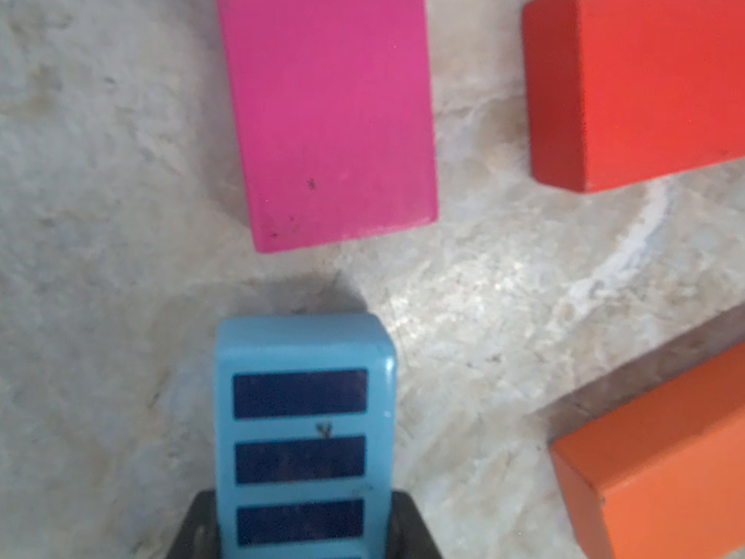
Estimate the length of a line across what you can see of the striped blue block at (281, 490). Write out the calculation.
True size ≈ 2.8 cm
Opposite edges: (216, 491), (391, 489)
Size in the image = √((391 - 216)² + (491 - 489)²) = 175 px
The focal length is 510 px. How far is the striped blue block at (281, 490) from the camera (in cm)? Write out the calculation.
Depth = focal length · true size / size in the image = 510 · 2.8 / 175 = 8.2 cm
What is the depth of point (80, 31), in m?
0.079
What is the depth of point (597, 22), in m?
0.075
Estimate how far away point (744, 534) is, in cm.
10.2
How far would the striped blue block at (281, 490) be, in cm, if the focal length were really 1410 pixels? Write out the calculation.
Depth = focal length · true size / size in the image = 1410 · 2.8 / 175 = 22.6 cm
